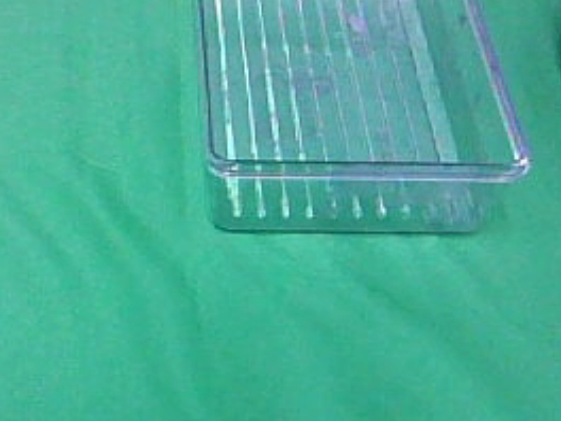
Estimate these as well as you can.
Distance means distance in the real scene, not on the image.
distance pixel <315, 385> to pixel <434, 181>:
10.1 centimetres
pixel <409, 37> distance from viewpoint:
56.7 centimetres
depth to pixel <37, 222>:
45.6 centimetres
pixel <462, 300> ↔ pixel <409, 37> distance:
16.9 centimetres
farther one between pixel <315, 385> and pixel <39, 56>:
Pixel <39, 56>
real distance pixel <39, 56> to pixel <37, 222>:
10.9 centimetres
